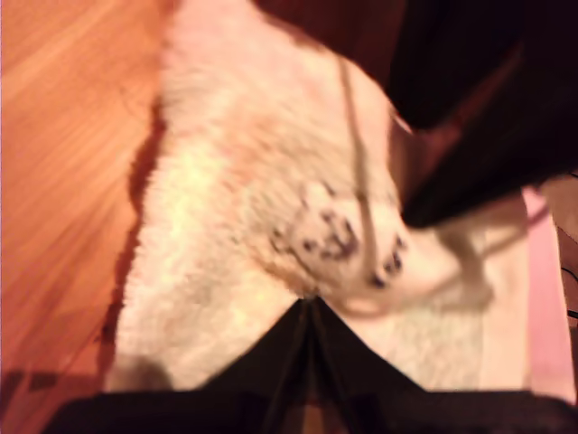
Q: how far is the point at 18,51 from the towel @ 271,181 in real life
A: 9.2cm.
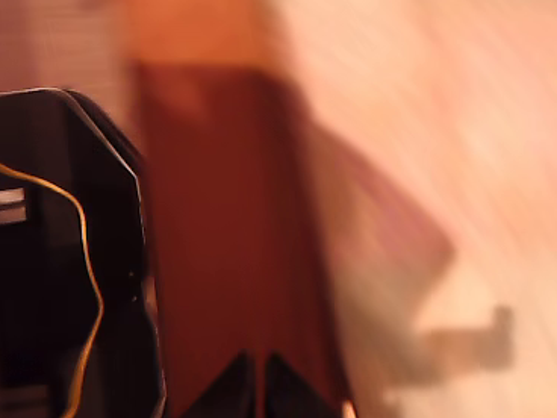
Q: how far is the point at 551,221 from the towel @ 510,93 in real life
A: 4.5cm.
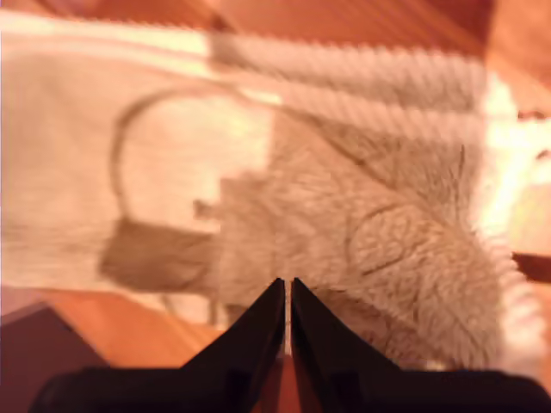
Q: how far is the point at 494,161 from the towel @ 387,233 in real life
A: 4.7cm.
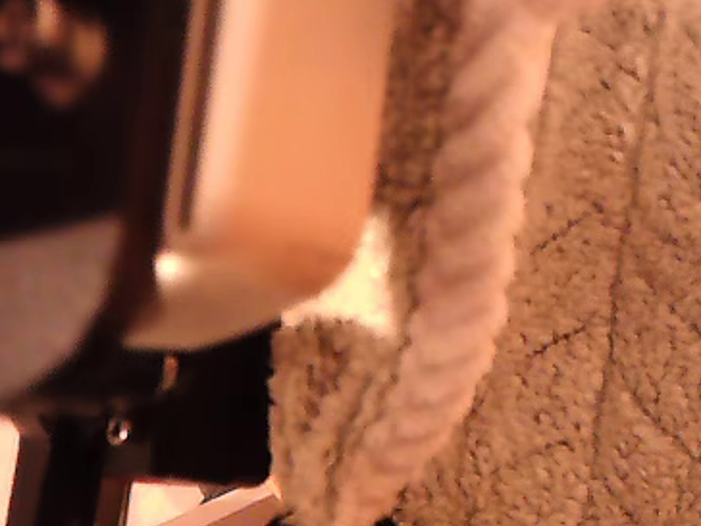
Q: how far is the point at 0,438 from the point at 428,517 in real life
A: 21.6cm.
